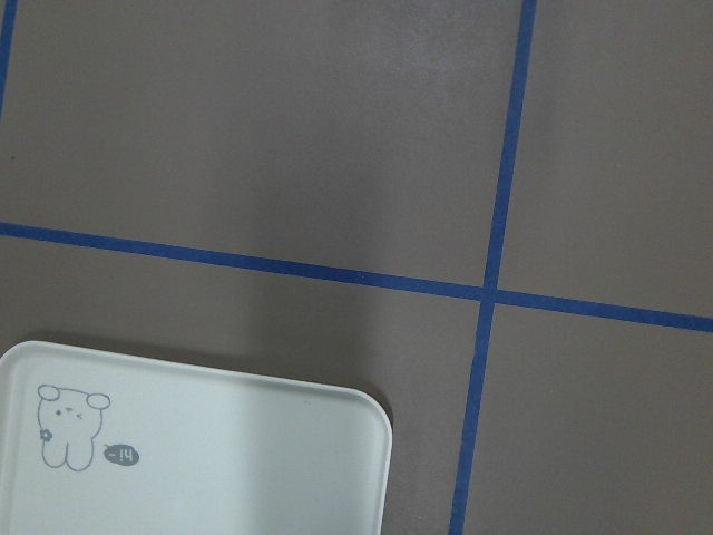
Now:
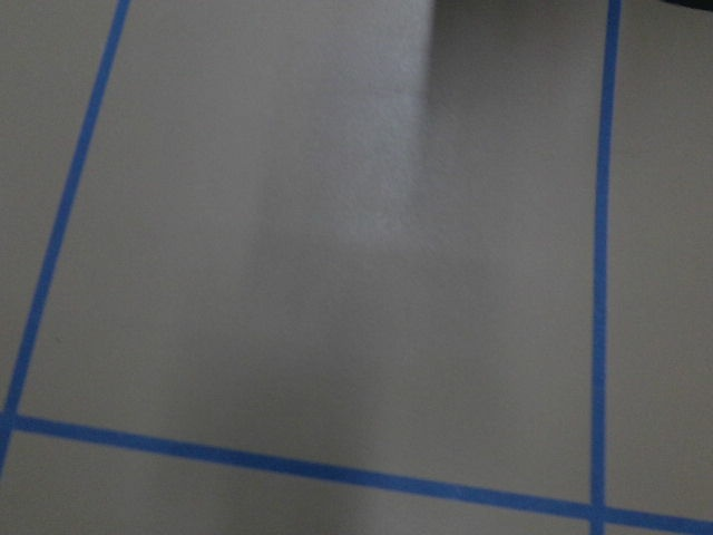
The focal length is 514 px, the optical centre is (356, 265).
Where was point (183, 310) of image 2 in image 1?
[118, 128]
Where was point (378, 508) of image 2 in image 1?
[296, 297]
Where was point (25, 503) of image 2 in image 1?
[5, 295]
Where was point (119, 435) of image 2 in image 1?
[74, 239]
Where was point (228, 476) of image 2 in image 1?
[168, 271]
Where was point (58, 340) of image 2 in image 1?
[14, 160]
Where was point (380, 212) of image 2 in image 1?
[297, 22]
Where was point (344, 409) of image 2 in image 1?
[266, 213]
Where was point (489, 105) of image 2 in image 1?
out of view
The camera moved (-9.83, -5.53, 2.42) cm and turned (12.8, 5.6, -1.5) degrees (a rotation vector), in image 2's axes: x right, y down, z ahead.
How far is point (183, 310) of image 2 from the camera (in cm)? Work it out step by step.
Same point in image 1: (118, 128)
Lens distortion: small
Corrected for the turn = (118, 128) rotated by (-12.8, -5.6, 1.5) degrees = (66, 235)
Disparity in x = 66 - 183 = -117 px
Pixels from centre = 66 - 356 = -290 px
Depth = (focal length * move right - pixels from centre * move ahead) / disparity = (514 * (-9.83) - (-290) * 2.42) / (-117) = (-5052.62 - (-701.8)) / (-117) = -4350.82 / (-117) = 37.2 cm
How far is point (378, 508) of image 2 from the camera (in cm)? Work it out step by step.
Same point in image 1: (296, 297)
Lens distortion: small
Corrected for the turn = (296, 297) rotated by (-12.8, -5.6, 1.5) degrees = (238, 415)
Disparity in x = 238 - 378 = -140 px
Pixels from centre = 238 - 356 = -118 px
Depth = (focal length * move right - pixels from centre * move ahead) / disparity = (514 * (-9.83) - (-118) * 2.42) / (-140) = (-5052.62 - (-285.56)) / (-140) = -4767.06 / (-140) = 34.1 cm
